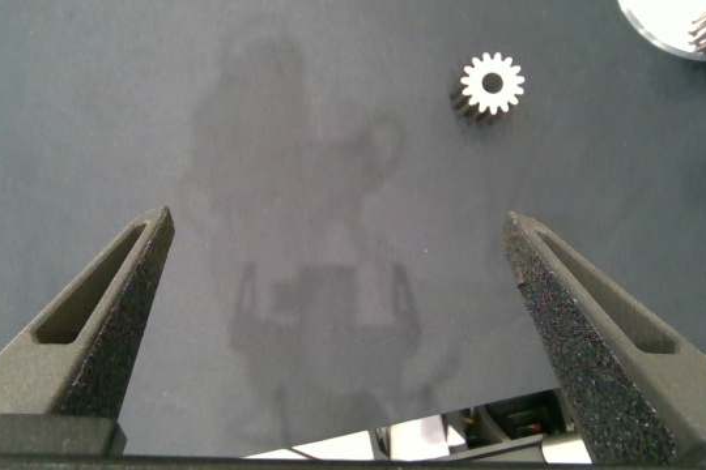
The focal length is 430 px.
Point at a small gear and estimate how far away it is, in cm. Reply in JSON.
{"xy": [487, 92], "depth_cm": 30.3}
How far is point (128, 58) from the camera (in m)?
0.32
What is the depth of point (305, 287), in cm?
30.7
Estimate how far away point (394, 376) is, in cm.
30.2
